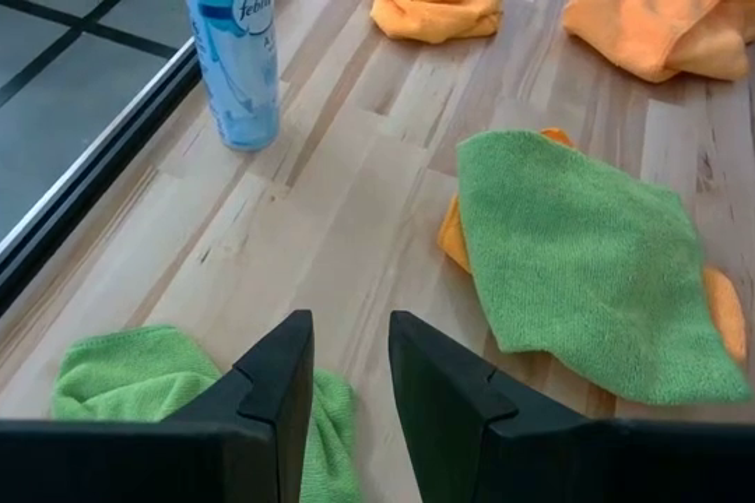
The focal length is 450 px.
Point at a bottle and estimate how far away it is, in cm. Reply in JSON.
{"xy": [232, 23], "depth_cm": 29.3}
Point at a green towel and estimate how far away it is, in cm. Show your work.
Location: (583, 243)
Edges: (544, 137), (632, 398)
Size in pixels = sqrt((632 - 544)^2 + (398 - 137)^2) = 275 px
Actual size ≈ 17.4 cm
Depth = focal length * actual size / size in pixels = 450 * 17.4 / 275 = 28.5 cm
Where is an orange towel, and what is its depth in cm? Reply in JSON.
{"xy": [726, 312], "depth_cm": 30.7}
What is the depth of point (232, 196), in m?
0.38
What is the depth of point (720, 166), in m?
0.39
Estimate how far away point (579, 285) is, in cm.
27.8
